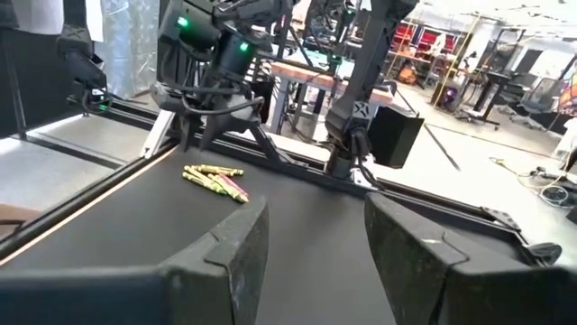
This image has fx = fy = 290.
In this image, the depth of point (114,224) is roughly 39.6 cm.
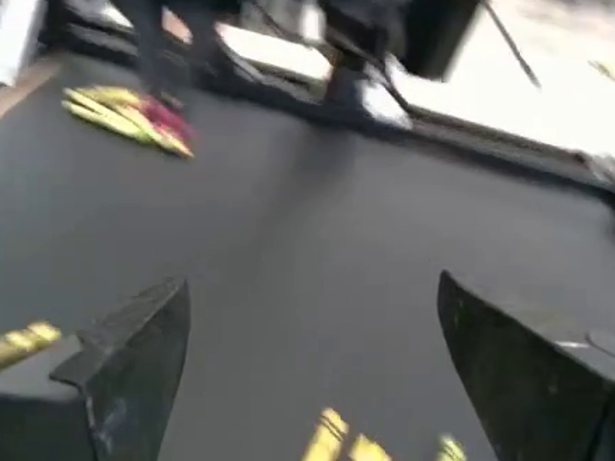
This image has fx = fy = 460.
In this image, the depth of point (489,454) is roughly 31.0 cm.
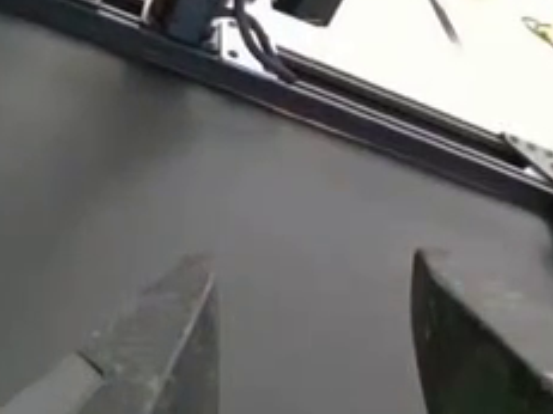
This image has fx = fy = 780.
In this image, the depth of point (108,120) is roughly 51.4 cm.
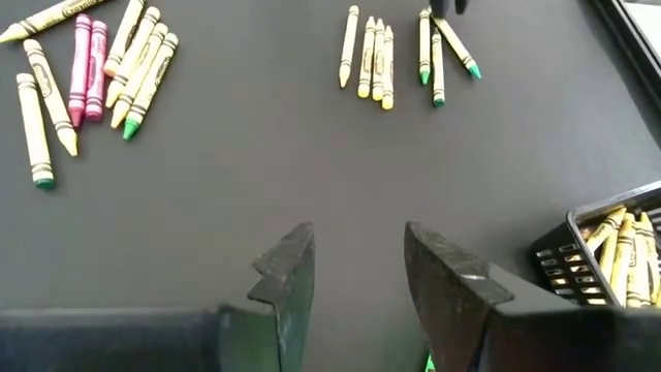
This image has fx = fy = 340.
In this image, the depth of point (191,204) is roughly 21.4 cm.
